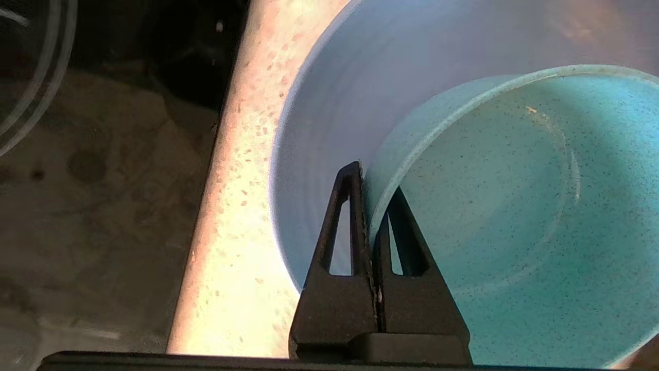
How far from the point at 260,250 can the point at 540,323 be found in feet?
0.406

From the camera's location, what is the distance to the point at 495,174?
0.513ft

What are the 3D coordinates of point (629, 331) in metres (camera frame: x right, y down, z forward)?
(0.107, 0.051, 0.120)

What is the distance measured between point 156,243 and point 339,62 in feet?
0.365

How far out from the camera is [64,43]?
0.136 metres

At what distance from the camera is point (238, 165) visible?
145mm

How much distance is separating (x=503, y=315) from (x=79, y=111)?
0.653 ft

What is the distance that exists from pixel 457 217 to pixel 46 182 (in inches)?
7.23

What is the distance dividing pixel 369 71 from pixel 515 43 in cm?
7.2

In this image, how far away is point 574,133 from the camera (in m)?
0.142

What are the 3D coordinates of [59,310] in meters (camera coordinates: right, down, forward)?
(-0.132, 0.058, 0.160)

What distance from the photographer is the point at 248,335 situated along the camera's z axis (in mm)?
166

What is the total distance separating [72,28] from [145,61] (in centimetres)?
3.7

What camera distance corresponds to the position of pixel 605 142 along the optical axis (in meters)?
0.133

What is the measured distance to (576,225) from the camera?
0.497ft

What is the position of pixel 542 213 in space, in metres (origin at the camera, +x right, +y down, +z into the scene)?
(0.102, 0.011, 0.162)

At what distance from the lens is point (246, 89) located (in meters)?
0.138

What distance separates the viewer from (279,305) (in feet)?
0.539
